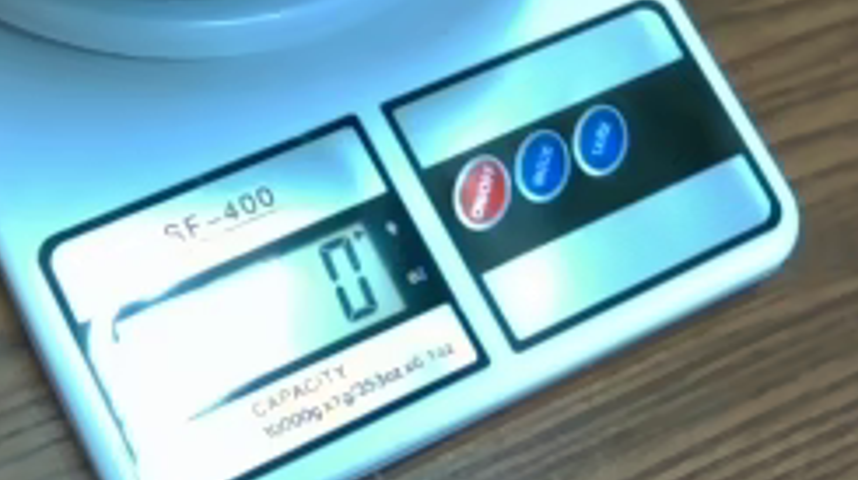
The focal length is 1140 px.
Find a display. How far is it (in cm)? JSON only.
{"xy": [274, 310], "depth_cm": 20.9}
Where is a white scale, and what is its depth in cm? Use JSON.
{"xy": [362, 190], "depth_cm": 21.7}
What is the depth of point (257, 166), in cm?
21.5
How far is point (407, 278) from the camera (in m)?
0.215
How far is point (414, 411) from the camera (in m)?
0.208
